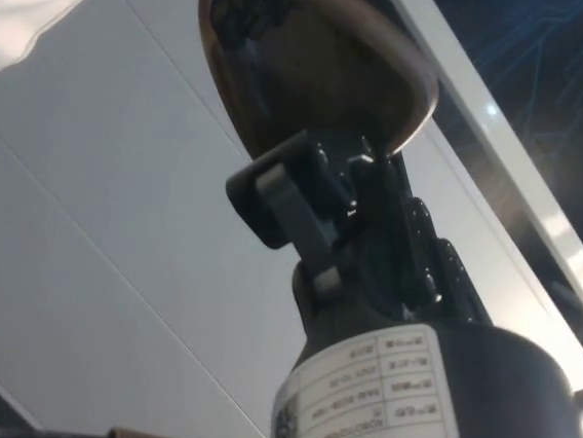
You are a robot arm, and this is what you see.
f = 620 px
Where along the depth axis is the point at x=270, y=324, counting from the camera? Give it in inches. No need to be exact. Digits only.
61
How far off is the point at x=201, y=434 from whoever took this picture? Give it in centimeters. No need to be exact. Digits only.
160
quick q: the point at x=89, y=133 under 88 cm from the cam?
no
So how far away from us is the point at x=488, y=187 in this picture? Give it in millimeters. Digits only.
1993
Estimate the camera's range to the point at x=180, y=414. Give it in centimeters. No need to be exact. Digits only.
158
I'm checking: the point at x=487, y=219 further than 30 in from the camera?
yes
